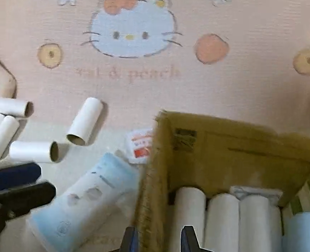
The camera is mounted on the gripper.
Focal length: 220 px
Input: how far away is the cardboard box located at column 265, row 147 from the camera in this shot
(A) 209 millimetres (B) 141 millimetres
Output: A
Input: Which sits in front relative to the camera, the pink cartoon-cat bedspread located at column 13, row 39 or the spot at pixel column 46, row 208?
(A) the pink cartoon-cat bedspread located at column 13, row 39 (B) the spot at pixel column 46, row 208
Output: B
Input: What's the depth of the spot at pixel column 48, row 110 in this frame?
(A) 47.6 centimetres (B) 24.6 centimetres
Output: A
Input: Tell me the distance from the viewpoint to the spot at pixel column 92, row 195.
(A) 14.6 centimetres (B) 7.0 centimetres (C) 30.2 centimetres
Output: C
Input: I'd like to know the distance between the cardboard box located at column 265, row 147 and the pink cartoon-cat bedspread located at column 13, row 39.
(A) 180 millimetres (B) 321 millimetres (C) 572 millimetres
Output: C
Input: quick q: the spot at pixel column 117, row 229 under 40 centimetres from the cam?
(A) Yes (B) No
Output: A
